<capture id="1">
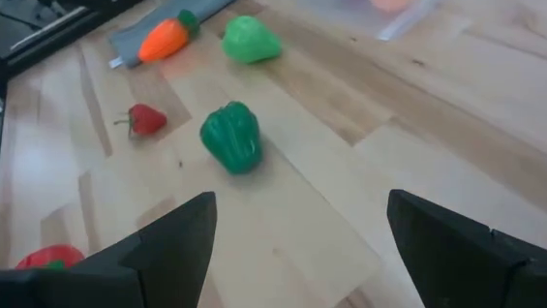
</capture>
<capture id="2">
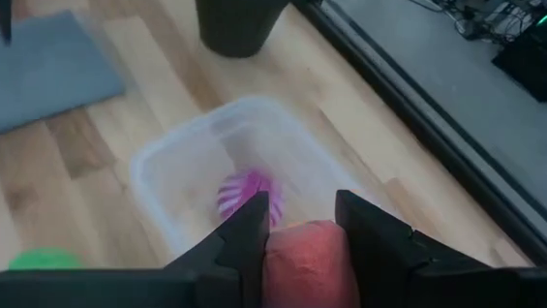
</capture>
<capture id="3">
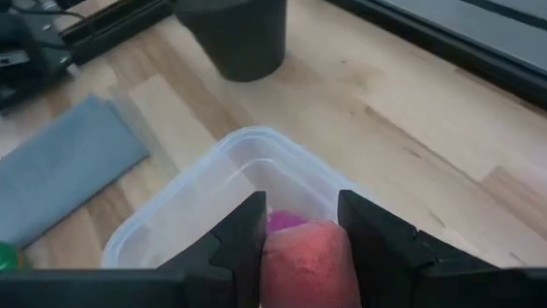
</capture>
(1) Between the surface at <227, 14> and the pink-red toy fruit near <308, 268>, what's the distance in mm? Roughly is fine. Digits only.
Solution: 238
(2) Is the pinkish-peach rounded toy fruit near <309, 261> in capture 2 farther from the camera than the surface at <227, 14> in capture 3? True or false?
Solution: false
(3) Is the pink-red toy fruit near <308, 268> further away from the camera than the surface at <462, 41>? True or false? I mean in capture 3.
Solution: false
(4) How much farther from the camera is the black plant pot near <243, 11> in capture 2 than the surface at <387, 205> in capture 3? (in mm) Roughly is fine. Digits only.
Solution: 78
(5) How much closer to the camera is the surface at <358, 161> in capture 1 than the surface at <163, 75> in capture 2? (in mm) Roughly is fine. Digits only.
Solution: 108
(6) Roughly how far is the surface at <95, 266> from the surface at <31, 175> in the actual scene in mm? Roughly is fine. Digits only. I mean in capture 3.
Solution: 120
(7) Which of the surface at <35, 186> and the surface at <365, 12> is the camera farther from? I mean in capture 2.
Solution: surface at <365, 12>
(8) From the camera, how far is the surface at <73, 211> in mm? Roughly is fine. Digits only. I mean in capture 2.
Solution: 247
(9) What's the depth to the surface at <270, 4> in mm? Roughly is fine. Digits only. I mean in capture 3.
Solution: 275
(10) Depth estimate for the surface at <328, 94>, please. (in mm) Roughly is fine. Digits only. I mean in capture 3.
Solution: 315
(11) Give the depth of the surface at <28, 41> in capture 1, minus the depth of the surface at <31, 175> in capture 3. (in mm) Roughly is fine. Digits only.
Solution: 305
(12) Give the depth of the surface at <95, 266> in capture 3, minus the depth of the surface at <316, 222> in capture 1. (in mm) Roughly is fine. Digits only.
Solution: 39
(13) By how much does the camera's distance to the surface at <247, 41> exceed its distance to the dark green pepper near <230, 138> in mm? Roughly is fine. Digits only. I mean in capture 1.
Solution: 86
